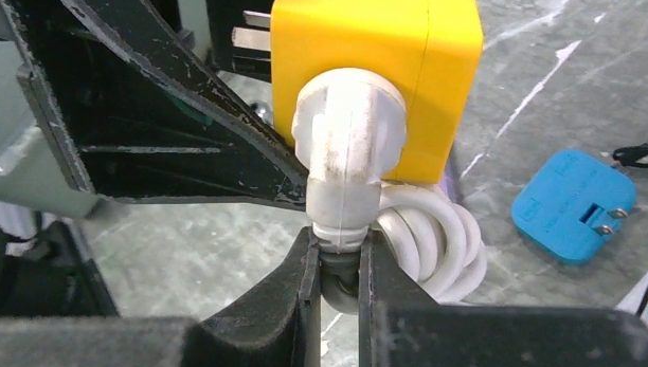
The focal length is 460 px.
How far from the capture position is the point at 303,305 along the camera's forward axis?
8.8cm

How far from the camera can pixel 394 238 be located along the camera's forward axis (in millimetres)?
147

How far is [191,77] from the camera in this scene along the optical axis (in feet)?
0.439

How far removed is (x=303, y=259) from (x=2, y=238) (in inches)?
16.07

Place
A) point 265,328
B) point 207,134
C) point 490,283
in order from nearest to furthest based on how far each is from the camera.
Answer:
point 265,328
point 207,134
point 490,283

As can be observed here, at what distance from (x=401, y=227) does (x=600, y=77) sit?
0.835 feet

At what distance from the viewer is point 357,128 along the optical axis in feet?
0.378

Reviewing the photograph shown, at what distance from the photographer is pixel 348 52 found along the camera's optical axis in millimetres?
127

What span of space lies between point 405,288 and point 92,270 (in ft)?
1.566

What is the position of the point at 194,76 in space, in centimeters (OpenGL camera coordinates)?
(-3.7, 3.1, -13.5)

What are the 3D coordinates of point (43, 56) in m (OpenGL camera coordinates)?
(-0.072, 0.033, -0.125)

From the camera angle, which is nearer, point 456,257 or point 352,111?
point 352,111

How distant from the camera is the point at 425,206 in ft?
0.498

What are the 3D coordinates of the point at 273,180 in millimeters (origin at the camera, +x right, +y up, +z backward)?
(-16, 1, -157)

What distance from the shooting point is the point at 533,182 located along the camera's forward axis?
289mm

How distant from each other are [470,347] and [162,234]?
1.526 feet

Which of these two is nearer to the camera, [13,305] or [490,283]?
[490,283]

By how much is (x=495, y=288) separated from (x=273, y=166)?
0.659 feet

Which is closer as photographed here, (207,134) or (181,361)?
(181,361)

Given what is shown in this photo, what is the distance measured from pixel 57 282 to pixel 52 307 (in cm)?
2.3

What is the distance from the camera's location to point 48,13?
0.398ft

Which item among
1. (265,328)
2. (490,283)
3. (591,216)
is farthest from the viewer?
(490,283)

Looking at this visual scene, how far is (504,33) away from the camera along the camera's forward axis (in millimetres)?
366
